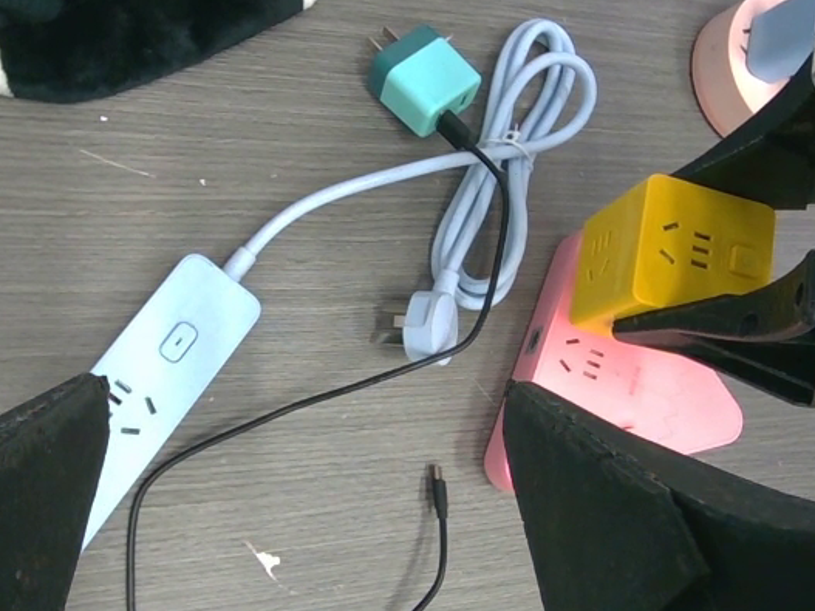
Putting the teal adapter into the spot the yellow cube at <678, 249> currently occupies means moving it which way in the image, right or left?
right

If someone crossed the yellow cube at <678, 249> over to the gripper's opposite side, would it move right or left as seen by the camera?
left

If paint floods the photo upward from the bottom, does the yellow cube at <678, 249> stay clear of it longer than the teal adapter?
no

